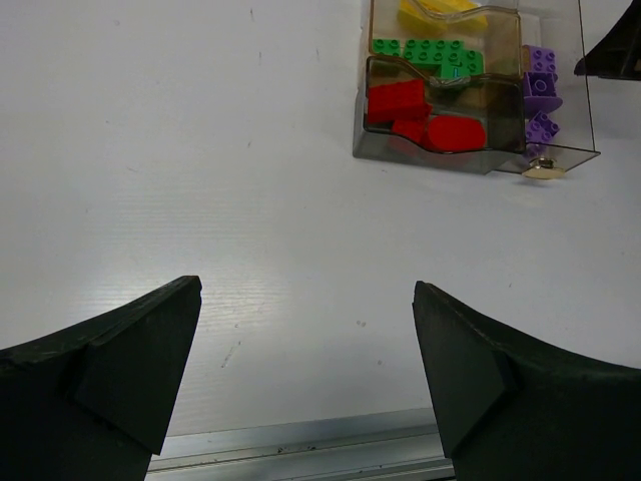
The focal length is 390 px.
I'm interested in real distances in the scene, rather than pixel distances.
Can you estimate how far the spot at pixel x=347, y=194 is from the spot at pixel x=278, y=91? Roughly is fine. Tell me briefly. Looks like 13 centimetres.
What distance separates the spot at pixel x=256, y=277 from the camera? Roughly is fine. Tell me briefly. The spot at pixel x=256, y=277 sits about 37 centimetres away.
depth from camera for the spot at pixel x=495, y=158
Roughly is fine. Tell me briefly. The camera is 40 centimetres from the spot at pixel x=495, y=158.
